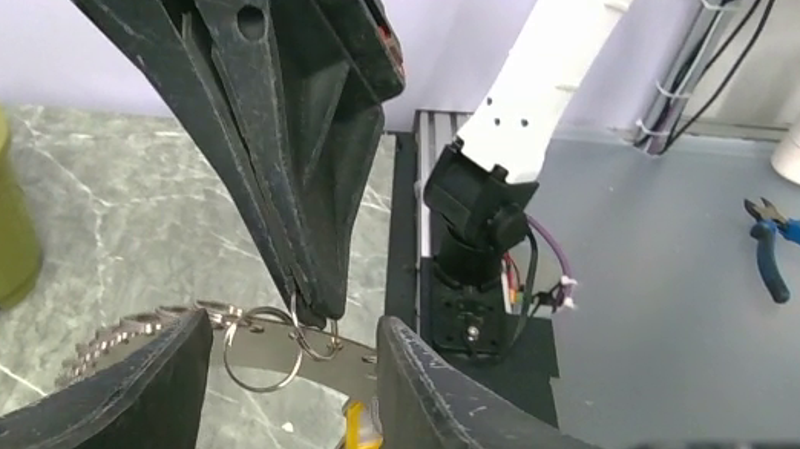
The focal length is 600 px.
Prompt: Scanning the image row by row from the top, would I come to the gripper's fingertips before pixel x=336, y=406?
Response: yes

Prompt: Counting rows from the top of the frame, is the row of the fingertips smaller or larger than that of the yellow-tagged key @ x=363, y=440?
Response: smaller

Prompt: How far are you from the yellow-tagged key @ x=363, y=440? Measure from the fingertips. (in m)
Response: 0.057 meters

